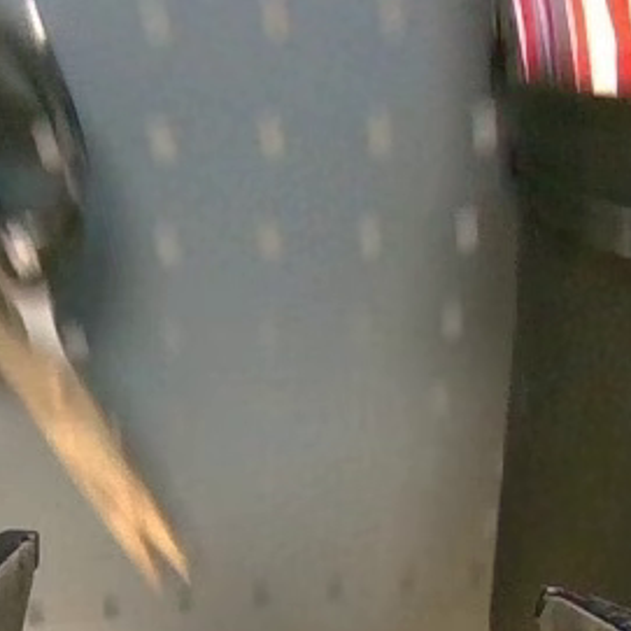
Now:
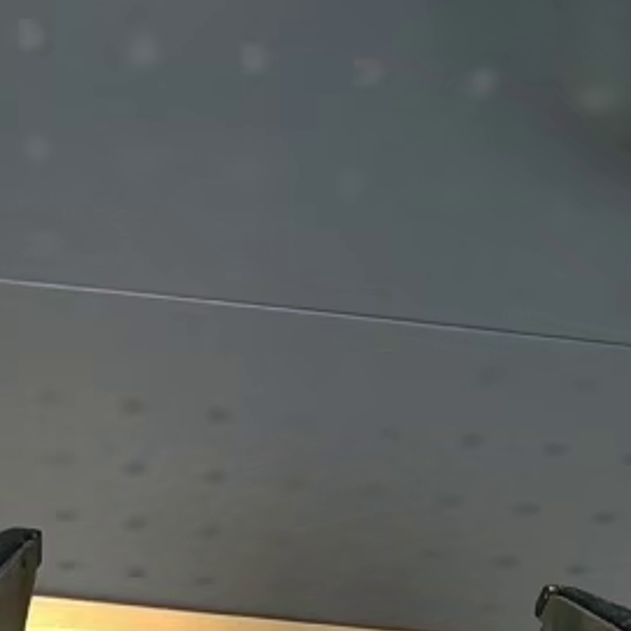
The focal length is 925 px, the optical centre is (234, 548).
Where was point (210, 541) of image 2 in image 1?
out of view
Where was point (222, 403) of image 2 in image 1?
out of view
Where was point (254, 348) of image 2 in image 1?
out of view
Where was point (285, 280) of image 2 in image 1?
out of view
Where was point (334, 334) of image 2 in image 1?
out of view
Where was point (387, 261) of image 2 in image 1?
out of view
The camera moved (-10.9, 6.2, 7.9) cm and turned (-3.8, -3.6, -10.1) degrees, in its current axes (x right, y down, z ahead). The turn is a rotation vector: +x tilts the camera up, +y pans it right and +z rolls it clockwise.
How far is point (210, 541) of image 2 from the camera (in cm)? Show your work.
In image 1: out of view, so can't triangulate
Estimated depth ≈ 29.1 cm
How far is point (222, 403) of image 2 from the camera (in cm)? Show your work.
In image 1: out of view, so can't triangulate
Estimated depth ≈ 25.2 cm
